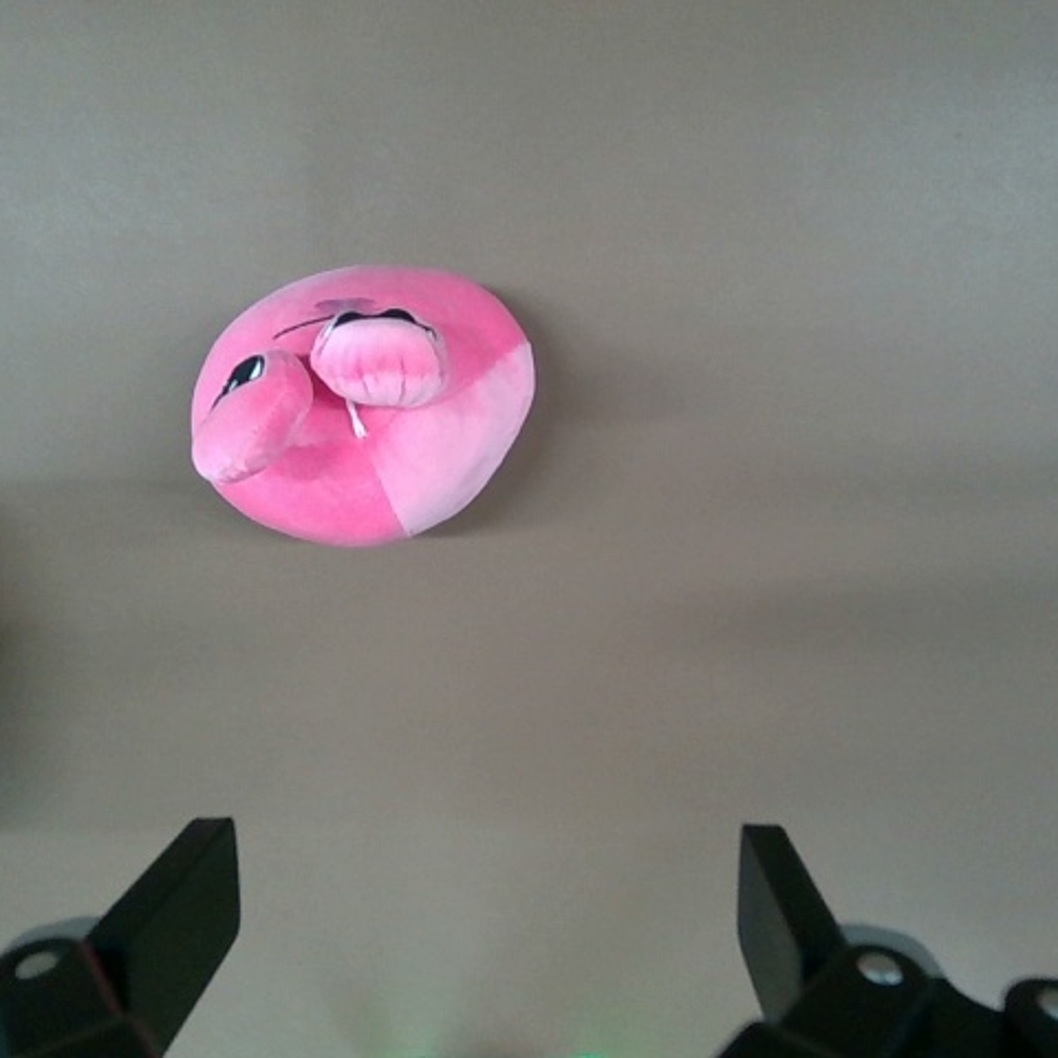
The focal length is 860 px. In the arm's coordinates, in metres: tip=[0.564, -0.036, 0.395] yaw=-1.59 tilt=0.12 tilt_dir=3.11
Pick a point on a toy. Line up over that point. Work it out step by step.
Toy: pixel (362, 430)
Going straight down, the gripper lands at: (531, 481)
Offset right in the image: about -0.071 m
Offset up in the image: about 0.053 m
Image right, in the arm's axes = (cos(yaw), sin(yaw)) = (cos(-1.59), sin(-1.59)) = (-0.019, -1.000)
Image up, in the arm's axes = (-sin(yaw), cos(yaw)) = (1.000, -0.019)
Move = offset right * image right + offset up * image up = -0.071 * (-0.019, -1.000) + 0.053 * (1.000, -0.019) = (0.054, 0.070) m
Goal = tip + move = (0.564, -0.036) + (0.054, 0.070) = (0.618, 0.034) m
Distance to move = sqrt(0.054^2 + 0.070^2) = 0.088 m
Already lined up (within 0.02 m)? 0.088 >= 0.02, so no
